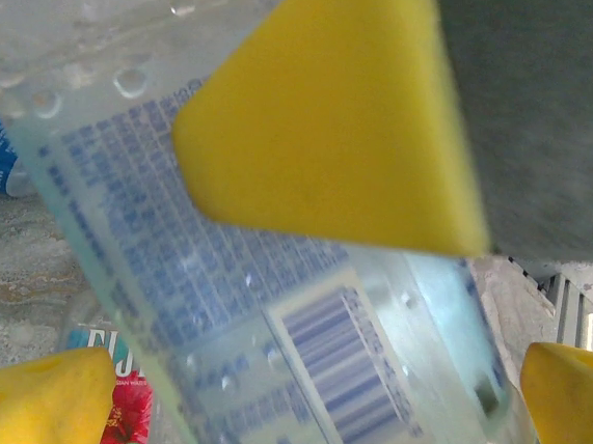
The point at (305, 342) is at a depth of 2.5 inches.
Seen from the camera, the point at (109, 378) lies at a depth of 3.8 inches.
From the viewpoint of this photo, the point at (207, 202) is 2.2 inches away.
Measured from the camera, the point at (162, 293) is 2.4 inches away.
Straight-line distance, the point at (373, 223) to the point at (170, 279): 1.4 inches.
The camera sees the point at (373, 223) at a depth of 1.6 inches.
